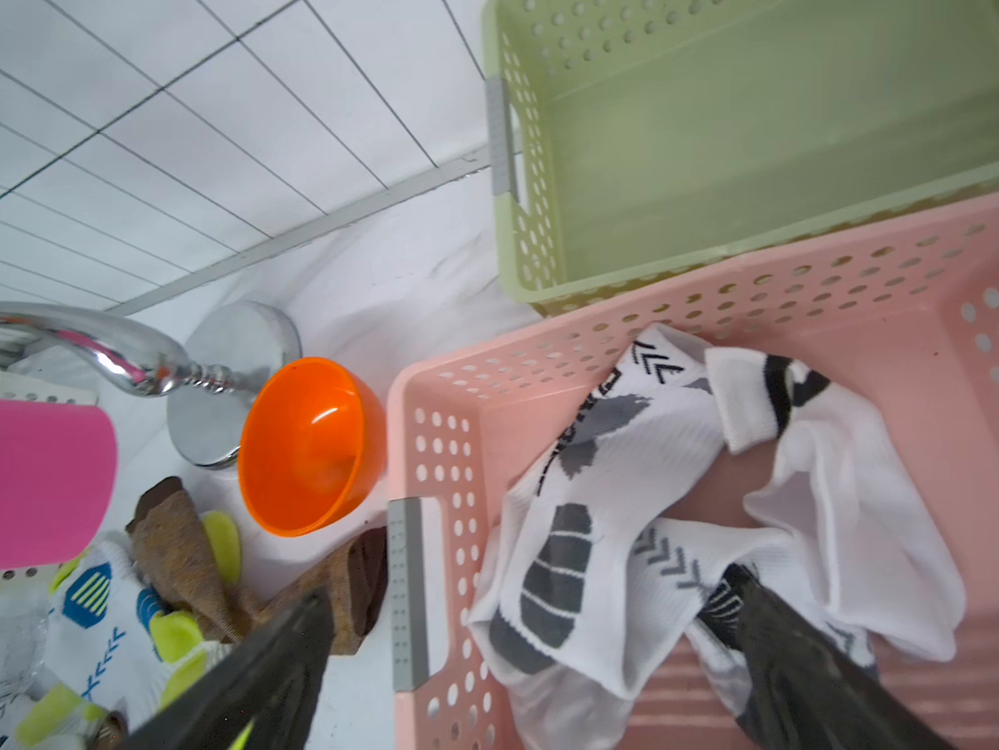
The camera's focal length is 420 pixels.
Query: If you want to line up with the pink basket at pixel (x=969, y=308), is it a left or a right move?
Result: right
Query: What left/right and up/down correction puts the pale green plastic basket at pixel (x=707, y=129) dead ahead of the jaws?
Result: right 116 mm and up 100 mm
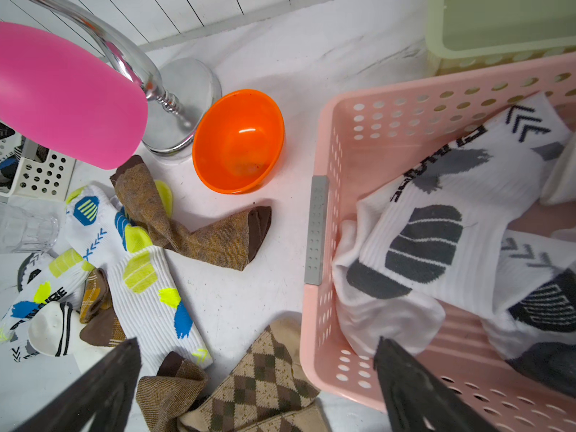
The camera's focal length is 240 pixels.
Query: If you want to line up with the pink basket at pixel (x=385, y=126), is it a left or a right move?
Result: right
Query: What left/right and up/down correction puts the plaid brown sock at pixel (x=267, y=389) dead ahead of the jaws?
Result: right 11 mm and down 177 mm
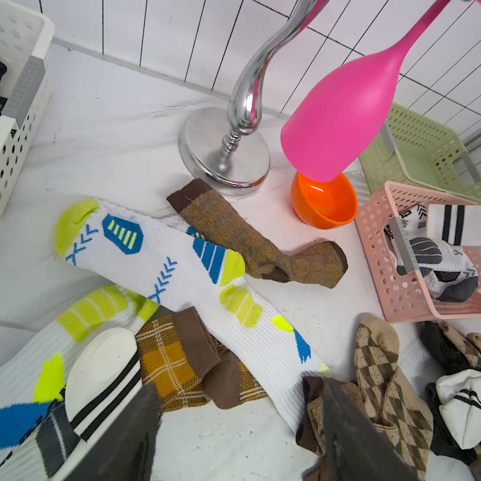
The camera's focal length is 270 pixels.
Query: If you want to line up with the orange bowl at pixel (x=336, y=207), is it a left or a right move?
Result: right
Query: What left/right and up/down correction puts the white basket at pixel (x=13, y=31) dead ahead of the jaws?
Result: left 244 mm and up 148 mm
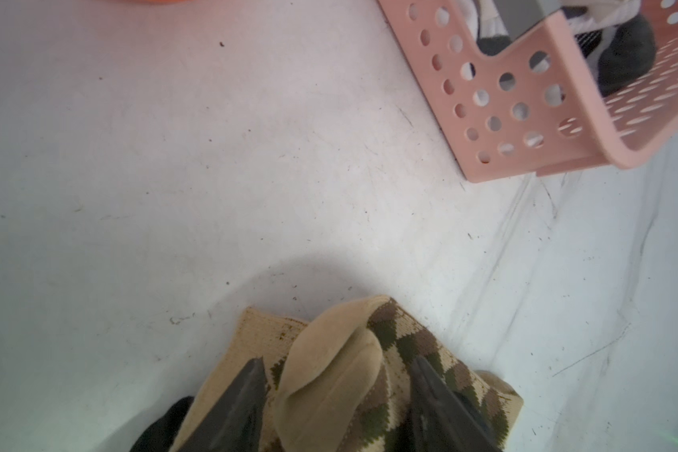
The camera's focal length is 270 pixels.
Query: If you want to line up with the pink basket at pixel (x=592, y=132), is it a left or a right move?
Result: right
